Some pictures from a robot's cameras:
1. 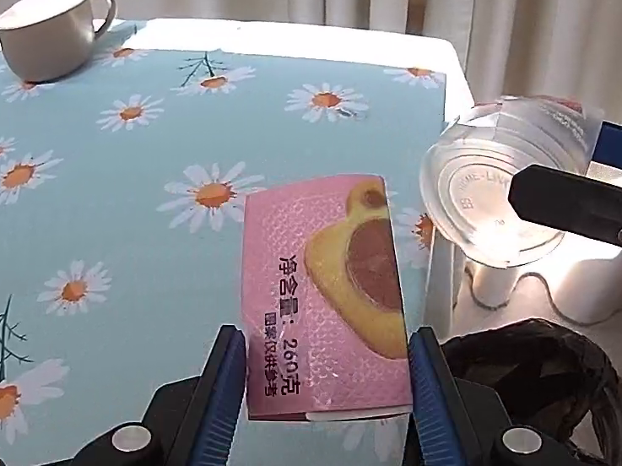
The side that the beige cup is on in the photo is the left.
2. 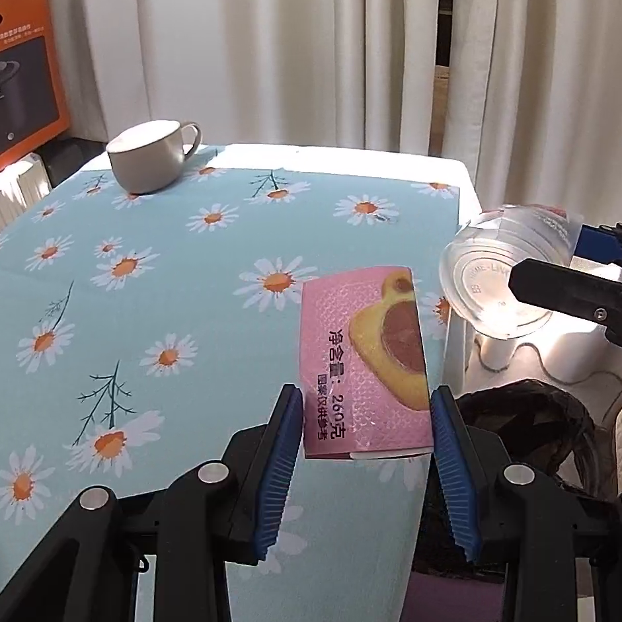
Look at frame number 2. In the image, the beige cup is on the left.
